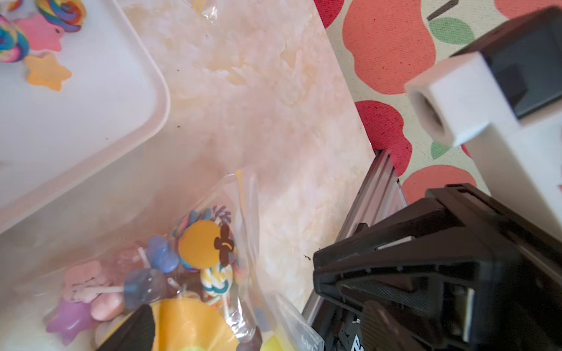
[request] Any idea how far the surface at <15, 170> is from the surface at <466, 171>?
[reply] 63 centimetres
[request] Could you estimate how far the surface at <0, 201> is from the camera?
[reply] 11 centimetres
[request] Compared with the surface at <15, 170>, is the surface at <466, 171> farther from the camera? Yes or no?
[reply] yes
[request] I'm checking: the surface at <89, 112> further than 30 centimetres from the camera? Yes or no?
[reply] no
